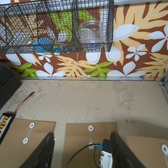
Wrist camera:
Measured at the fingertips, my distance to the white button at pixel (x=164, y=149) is 34.1 cm.
